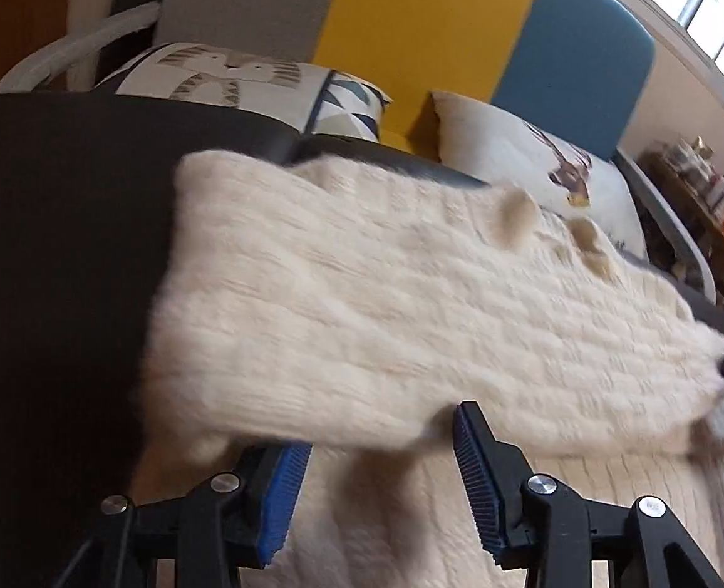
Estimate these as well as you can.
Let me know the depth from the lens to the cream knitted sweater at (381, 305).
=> 15.0 cm
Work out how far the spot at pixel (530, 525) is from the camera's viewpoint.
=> 6.7 cm
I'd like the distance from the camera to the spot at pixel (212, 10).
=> 60.9 cm
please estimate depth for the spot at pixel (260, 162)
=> 17.3 cm
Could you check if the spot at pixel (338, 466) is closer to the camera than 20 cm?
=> yes
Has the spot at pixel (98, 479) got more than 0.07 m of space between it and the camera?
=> yes
